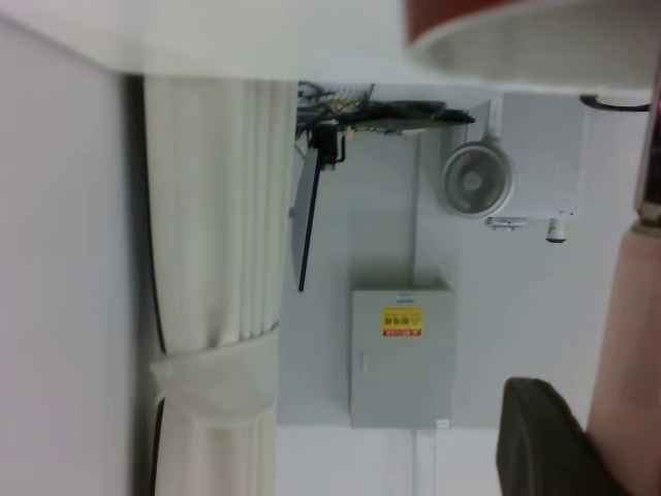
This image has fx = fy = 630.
Query: camera distance: the point at column 640, row 412 less than the point at column 485, row 314? (Y/N)
Result: Y
Query: Let me know the depth of the curtain. Write "none" for anything that's not in the picture.
Result: 0.76 m
Query: Where in the image do you see a wall cabinet, and how far from the camera (in metres)? Write "none" for anything that's not in the picture.
Result: column 401, row 358, 3.21 m
Query: Quick check: how far is the point at column 455, row 242 from the point at column 263, row 83?
Result: 2.51 m
